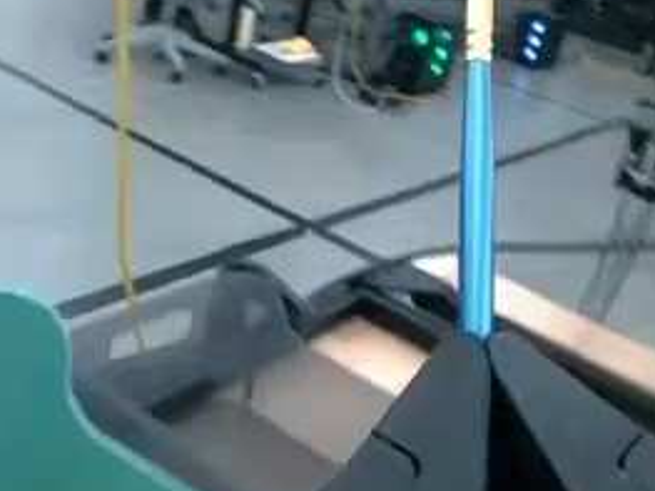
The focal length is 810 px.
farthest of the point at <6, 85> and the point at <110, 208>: the point at <6, 85>
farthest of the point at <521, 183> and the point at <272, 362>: the point at <521, 183>
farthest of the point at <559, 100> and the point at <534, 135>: the point at <559, 100>
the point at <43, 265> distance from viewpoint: 2.3 meters
